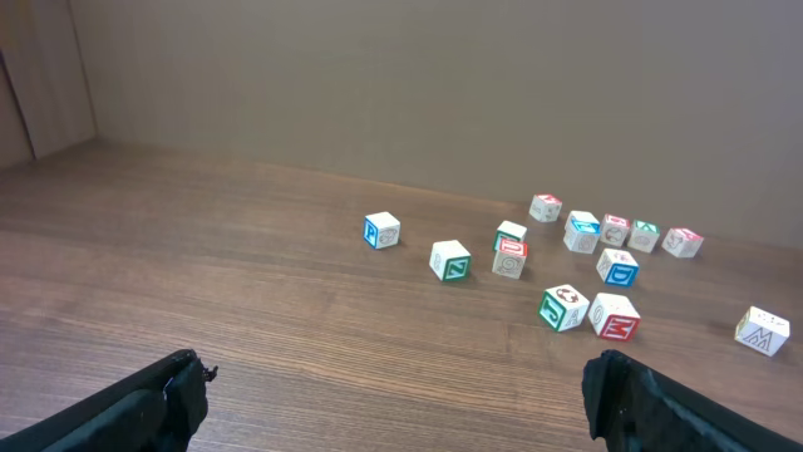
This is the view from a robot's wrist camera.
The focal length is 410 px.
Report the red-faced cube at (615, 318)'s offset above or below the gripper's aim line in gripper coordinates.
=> You'd move 16.7 centimeters down.
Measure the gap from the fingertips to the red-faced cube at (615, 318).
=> 34.3 centimeters away.
